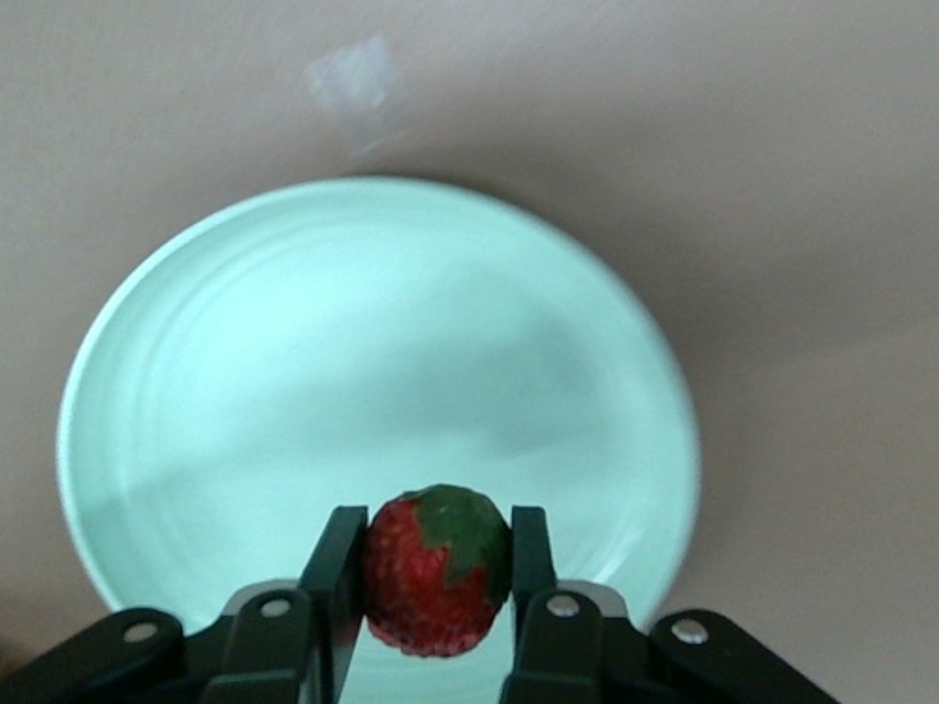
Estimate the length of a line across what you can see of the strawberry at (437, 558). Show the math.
Actual span ≈ 3.2 cm
Endpoints: (437, 486), (437, 656)
Apparent span = 656 - 486 = 170 px
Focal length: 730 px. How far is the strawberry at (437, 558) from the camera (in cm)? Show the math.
Depth = focal length * actual span / apparent span = 730 * 3.2 / 170 = 13.7 cm
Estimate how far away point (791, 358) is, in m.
0.244
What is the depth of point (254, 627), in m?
0.111
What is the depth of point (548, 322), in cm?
23.0
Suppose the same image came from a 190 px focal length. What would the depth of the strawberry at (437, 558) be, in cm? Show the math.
Depth = focal length * actual span / apparent span = 190 * 3.2 / 170 = 3.6 cm
